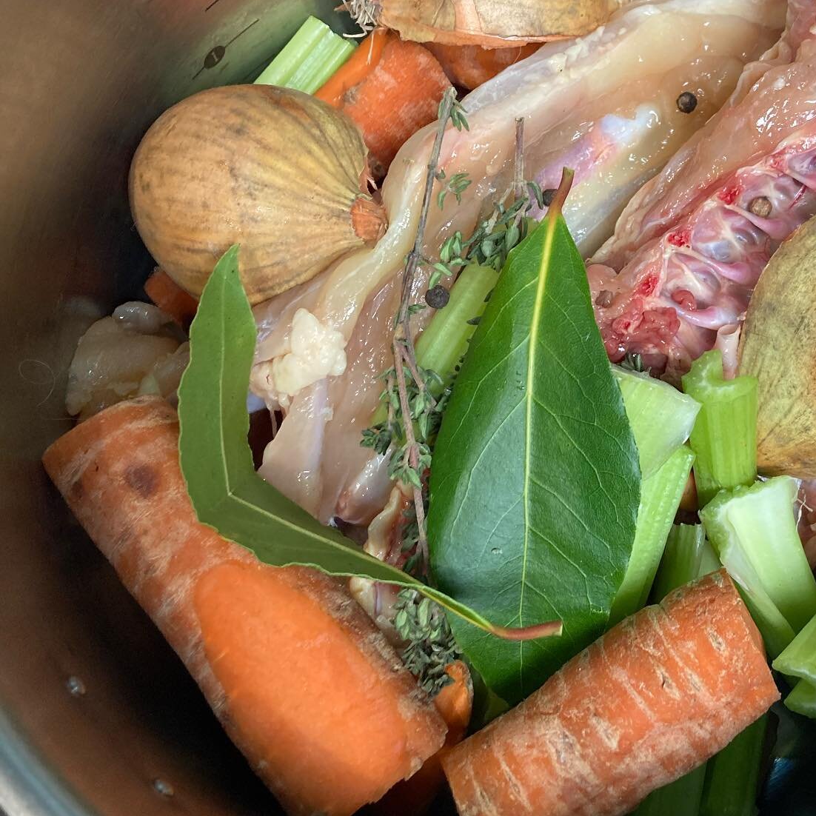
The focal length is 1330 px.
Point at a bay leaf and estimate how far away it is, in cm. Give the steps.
Pixel: (536, 468)
Endpoints: (524, 695), (560, 188)
Apparent size = sqrt((560 - 524)^2 + (695 - 188)^2) = 508 px
Real size ≈ 10.2 cm
Distance from the camera = focal length * real size / apparent size = 1330 * 10.2 / 508 = 26.7 cm
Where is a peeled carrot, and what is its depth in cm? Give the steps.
Pixel: (248, 625)
Endpoints: (76, 429), (388, 785)
Apparent size = sqrt((388 - 76)^2 + (785 - 429)^2) = 473 px
Real size ≈ 9.6 cm
Distance from the camera = focal length * real size / apparent size = 1330 * 9.6 / 473 = 27.0 cm
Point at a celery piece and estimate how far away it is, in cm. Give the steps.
Pixel: (652, 532)
Endpoints: (612, 625), (679, 449)
Apparent size = sqrt((679 - 612)^2 + (625 - 449)^2) = 188 px
Real size ≈ 4.1 cm
Distance from the camera = focal length * real size / apparent size = 1330 * 4.1 / 188 = 29.0 cm
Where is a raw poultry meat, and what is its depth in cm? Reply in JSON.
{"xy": [560, 128], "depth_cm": 31.4}
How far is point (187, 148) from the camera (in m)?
0.284
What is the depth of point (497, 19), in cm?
30.0
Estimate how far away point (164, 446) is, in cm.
28.4
